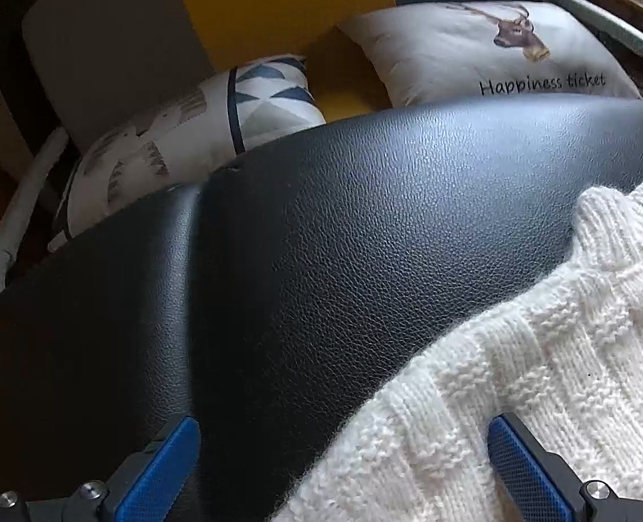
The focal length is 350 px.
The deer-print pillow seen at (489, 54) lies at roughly 42 cm from the camera.
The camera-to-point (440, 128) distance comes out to 20 cm.
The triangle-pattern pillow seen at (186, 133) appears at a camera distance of 45 cm.
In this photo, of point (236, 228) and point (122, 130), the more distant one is point (122, 130).
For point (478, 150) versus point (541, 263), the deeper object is point (478, 150).
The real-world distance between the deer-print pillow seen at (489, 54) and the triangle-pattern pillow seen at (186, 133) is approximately 46 cm.
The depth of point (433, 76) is 43 cm.
